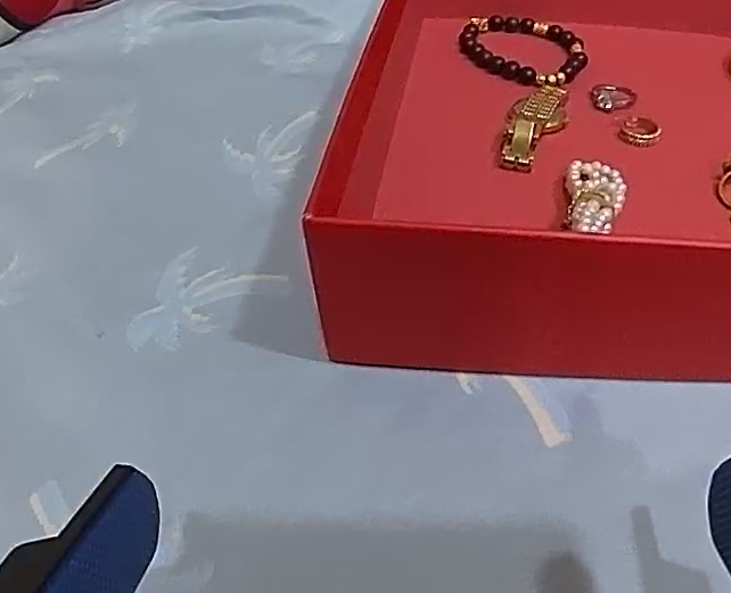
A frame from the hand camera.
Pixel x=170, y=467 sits 16.7 centimetres from the camera.
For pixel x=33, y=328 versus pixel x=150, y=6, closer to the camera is pixel x=33, y=328.
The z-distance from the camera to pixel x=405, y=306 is 16.8 centimetres.
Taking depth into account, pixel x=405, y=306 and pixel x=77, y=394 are 9.6 centimetres apart.
